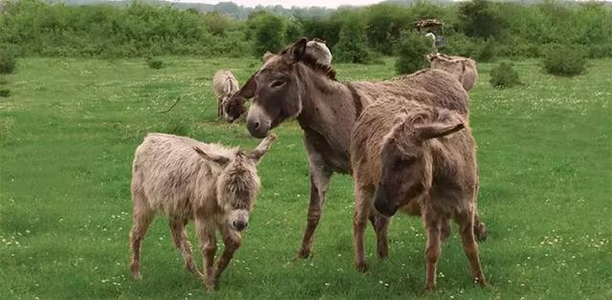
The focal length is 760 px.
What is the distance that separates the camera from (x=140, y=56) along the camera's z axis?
155ft

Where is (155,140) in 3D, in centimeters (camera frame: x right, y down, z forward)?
(-194, -12, 982)

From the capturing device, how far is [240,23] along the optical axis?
67.1 metres

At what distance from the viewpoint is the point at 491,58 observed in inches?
1570

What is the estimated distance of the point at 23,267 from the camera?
9781mm

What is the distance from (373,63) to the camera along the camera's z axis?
38406 millimetres

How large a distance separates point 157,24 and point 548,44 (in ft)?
89.6

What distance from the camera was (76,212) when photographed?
12703 millimetres

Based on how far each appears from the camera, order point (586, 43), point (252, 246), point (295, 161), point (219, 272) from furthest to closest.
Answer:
1. point (586, 43)
2. point (295, 161)
3. point (252, 246)
4. point (219, 272)

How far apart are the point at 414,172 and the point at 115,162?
10.7m

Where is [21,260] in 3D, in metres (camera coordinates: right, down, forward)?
(-3.78, 1.47, 10.11)

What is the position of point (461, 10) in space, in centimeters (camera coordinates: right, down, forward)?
(948, -855, 4644)

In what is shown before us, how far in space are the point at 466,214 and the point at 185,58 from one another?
39.1 meters

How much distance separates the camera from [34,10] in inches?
2238

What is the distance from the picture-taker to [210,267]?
8.73 m

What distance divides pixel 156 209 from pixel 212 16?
5842 centimetres

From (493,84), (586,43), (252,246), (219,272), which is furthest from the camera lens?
(586,43)

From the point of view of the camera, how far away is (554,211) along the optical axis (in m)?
12.3

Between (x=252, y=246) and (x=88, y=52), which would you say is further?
(x=88, y=52)

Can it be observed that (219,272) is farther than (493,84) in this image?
No

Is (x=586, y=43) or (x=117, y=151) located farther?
(x=586, y=43)

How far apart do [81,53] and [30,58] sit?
3454 millimetres

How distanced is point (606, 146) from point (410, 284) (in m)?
11.0
